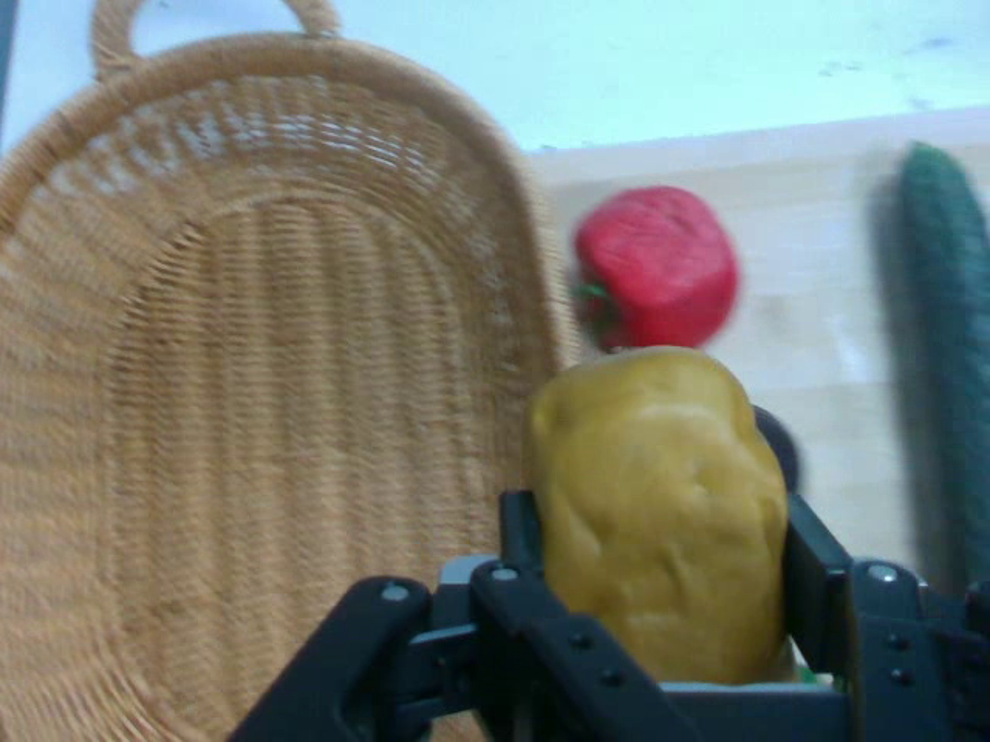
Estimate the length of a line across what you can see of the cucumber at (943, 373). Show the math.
Real size ≈ 16.8 cm
Opposite edges: (943, 150), (943, 509)
Apparent size = 509 − 150 = 359 px
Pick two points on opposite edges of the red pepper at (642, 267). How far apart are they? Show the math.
Real size ≈ 6.7 cm
Opposite edges: (580, 270), (739, 264)
Apparent size = √((739 − 580)² + (270 − 264)²) = 159 px
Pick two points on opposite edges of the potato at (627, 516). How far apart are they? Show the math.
Real size ≈ 4.2 cm
Opposite edges: (541, 518), (787, 514)
Apparent size = √((787 − 541)² + (518 − 514)²) = 246 px
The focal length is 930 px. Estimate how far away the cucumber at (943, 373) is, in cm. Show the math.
Depth = focal length × real size / apparent size = 930 × 16.8 / 359 = 43.5 cm
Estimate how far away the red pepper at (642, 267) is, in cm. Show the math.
Depth = focal length × real size / apparent size = 930 × 6.7 / 159 = 39.2 cm
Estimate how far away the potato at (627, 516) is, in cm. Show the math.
Depth = focal length × real size / apparent size = 930 × 4.2 / 246 = 15.9 cm
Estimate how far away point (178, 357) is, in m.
0.451
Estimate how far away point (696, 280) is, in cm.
39.5
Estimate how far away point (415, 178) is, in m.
0.455
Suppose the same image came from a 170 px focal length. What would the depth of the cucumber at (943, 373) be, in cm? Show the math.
Depth = focal length × real size / apparent size = 170 × 16.8 / 359 = 8.0 cm
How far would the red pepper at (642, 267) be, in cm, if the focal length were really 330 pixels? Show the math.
Depth = focal length × real size / apparent size = 330 × 6.7 / 159 = 13.9 cm
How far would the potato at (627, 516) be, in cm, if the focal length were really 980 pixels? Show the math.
Depth = focal length × real size / apparent size = 980 × 4.2 / 246 = 16.7 cm
